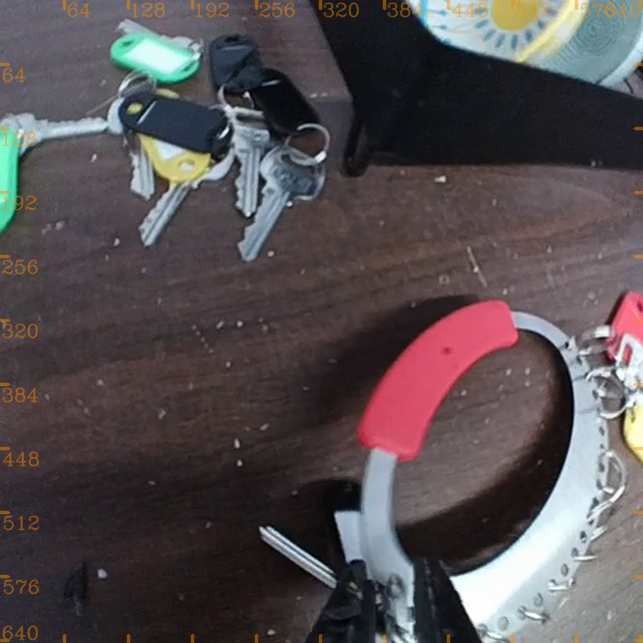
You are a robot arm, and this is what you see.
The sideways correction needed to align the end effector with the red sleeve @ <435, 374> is 0.01 m to the right.
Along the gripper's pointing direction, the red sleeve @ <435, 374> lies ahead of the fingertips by 0.05 m.
